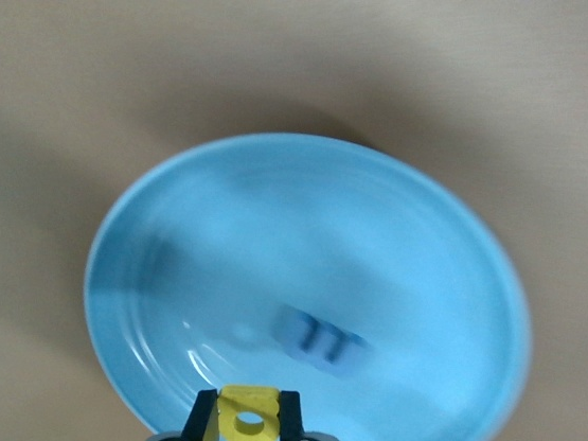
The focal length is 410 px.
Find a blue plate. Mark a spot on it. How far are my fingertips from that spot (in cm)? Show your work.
Where the fingertips would meet: at (247, 414), depth ≈ 16.4 cm
Blue plate: at (247, 228), depth ≈ 18.4 cm
Ahead = object depth − fingertip depth = 18.4 − 16.4 = 2.0 cm
Right of the fingertips ≈ -0.1 cm
Down from the fingertips ≈ -7.6 cm
Straight-line distance = √(ahead² + right² + down²) = √(2.0² + (-0.1)² + (-7.6)²) = 7.9 cm
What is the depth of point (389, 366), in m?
0.20
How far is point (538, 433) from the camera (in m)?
0.21
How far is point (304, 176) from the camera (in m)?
0.17
